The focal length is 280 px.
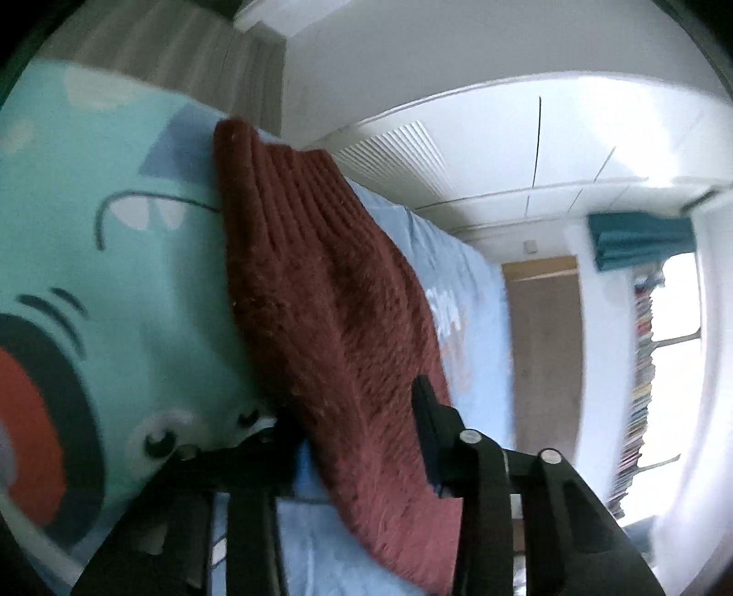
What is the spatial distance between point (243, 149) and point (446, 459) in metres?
0.146

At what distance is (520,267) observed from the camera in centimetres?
147.3

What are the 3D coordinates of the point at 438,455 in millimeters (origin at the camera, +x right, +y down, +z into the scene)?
(20, 45, 74)

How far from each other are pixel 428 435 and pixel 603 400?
1937 millimetres

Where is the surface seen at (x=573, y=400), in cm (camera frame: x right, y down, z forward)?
(123.2, 57.9, 131.3)

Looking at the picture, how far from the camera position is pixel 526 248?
1.496 meters

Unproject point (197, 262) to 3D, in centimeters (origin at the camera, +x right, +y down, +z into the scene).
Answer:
(-6.7, -1.6, 9.3)

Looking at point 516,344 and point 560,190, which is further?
point 516,344

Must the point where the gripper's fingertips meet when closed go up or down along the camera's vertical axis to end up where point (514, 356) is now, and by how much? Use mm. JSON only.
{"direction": "down", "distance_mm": 266}

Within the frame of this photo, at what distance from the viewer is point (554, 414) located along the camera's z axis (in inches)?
53.69

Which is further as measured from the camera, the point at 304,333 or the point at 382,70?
the point at 382,70

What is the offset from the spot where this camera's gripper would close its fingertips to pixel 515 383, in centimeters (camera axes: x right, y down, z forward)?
(85.9, 42.9, 134.9)

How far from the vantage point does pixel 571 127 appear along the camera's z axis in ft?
1.744

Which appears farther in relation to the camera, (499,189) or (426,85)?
(499,189)

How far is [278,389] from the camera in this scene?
98 mm

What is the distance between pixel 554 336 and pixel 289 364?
169.6 centimetres

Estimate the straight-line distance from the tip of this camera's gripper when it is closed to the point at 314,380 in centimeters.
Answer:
3.6

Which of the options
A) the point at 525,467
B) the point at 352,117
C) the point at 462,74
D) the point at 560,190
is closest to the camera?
the point at 525,467

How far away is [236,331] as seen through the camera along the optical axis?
3.98 inches

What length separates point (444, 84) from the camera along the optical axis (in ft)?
1.443

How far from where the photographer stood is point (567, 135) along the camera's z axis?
22.52 inches

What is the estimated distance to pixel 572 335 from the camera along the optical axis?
1332 mm

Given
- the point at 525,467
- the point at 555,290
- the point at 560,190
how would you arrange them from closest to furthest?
the point at 525,467
the point at 560,190
the point at 555,290

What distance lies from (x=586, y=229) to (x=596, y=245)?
11.4 centimetres

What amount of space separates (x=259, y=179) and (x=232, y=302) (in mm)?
58

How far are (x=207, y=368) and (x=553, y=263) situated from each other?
173.6 centimetres

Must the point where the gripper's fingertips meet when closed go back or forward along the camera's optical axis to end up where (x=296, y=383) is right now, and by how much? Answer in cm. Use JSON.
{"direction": "back", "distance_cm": 3.3}
